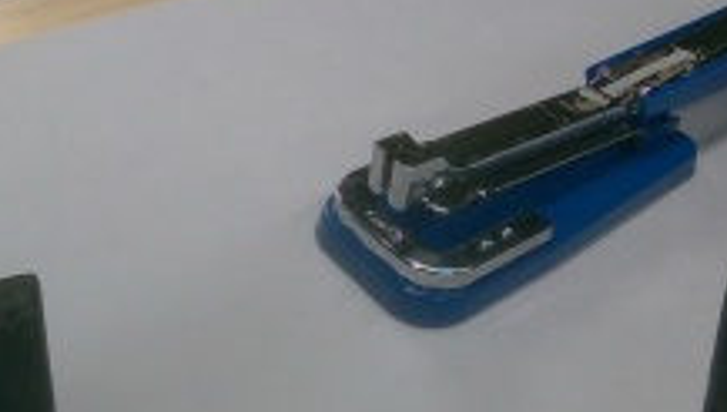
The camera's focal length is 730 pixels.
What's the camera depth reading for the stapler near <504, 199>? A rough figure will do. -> 21 centimeters
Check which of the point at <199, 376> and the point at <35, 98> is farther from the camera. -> the point at <35, 98>
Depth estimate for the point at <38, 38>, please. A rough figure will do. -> 31 centimeters
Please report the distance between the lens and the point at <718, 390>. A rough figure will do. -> 9 centimeters
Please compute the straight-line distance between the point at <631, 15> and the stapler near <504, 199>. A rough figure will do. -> 20 centimeters
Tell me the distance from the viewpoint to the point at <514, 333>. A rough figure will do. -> 20 centimeters
